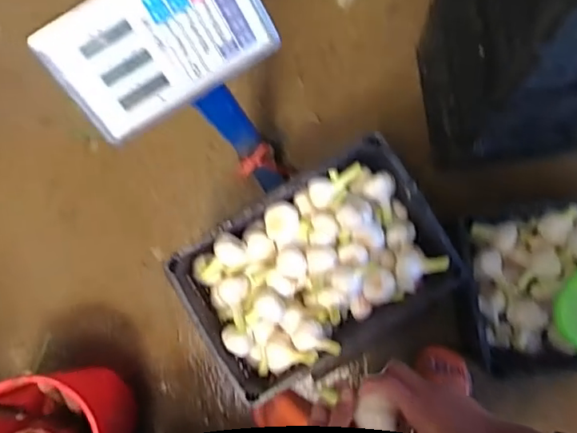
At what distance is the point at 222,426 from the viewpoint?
120.7 centimetres

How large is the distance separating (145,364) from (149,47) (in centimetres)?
83.5

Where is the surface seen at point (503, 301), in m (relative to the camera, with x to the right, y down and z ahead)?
(0.376, 0.148, 0.973)

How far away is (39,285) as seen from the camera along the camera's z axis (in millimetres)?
1325

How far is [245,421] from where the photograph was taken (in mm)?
1190

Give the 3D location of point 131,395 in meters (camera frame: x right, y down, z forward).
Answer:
(-0.343, 0.391, 1.217)

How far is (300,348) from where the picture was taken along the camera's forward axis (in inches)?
38.13

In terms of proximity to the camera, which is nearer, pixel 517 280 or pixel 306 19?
pixel 517 280

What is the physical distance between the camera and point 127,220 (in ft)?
4.204

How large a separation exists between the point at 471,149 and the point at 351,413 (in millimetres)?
571

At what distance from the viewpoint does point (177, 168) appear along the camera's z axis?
124.2 cm

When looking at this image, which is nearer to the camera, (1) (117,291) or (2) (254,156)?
(2) (254,156)

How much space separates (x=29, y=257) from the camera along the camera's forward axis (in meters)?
1.339

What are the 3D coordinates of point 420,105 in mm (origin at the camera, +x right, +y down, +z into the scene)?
(292, -246, 1233)

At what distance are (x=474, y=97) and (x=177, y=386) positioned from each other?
863mm

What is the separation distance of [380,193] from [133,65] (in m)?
0.492

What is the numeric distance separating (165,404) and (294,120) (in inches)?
27.47

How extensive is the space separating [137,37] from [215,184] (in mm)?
667

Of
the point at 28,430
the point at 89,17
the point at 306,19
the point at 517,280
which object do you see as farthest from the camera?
the point at 306,19

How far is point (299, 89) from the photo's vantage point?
1252 mm

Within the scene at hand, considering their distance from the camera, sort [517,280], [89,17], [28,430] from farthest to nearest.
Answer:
[28,430] > [517,280] > [89,17]

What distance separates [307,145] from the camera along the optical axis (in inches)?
50.46
